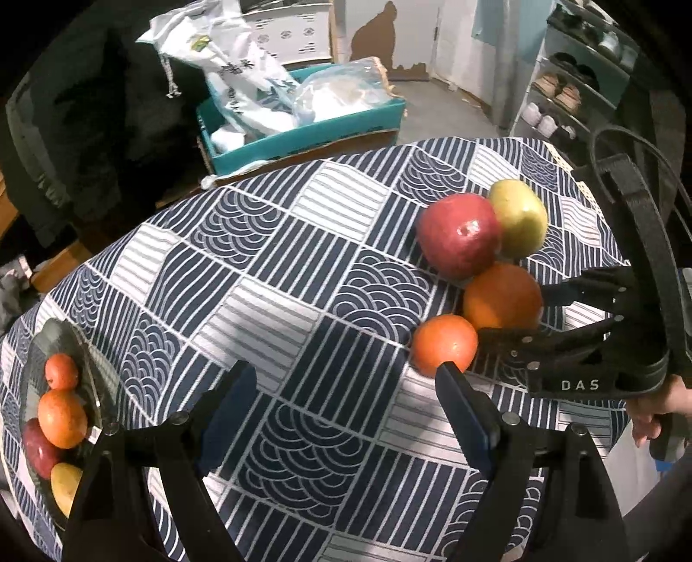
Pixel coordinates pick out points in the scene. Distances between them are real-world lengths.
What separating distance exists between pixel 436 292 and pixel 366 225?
0.088 meters

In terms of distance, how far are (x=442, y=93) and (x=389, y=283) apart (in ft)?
5.423

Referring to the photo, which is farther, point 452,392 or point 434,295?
point 434,295

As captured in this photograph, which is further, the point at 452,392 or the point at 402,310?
the point at 402,310

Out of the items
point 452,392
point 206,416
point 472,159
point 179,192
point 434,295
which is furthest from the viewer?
point 179,192

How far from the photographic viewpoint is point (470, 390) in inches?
3.40

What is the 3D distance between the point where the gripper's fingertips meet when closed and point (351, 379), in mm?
57

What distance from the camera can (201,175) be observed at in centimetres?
55.5

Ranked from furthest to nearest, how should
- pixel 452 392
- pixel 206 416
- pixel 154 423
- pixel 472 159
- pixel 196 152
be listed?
1. pixel 196 152
2. pixel 472 159
3. pixel 154 423
4. pixel 452 392
5. pixel 206 416

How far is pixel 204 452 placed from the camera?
0.060 meters

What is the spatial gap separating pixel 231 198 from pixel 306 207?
77 mm

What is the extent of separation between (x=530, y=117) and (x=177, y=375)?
1.298m

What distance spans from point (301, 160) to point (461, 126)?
1.071 m

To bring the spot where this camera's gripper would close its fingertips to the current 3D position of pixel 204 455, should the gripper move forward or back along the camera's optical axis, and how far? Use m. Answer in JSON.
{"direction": "back", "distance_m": 0.071}

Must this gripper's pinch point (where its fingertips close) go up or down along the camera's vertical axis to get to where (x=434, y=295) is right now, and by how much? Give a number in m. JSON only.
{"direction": "up", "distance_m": 0.032}

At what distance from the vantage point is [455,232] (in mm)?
173

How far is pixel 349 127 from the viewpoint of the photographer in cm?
37.5

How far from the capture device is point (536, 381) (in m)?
0.102

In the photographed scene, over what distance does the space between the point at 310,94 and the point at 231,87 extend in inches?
5.40

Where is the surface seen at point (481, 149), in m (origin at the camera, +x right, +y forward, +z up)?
(0.179, 0.277, 0.186)

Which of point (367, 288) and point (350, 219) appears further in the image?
point (350, 219)

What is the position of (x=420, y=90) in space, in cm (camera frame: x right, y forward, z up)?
(45.4, 119.7, 119.6)

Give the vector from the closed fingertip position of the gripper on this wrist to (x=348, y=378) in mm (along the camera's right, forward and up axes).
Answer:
(3, 49, -27)

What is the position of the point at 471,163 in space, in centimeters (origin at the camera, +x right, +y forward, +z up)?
(15.7, 27.4, 15.8)

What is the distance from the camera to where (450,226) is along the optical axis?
0.175m

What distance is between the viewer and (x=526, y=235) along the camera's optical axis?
19.6 cm

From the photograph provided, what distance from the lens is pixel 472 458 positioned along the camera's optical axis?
2.62 inches
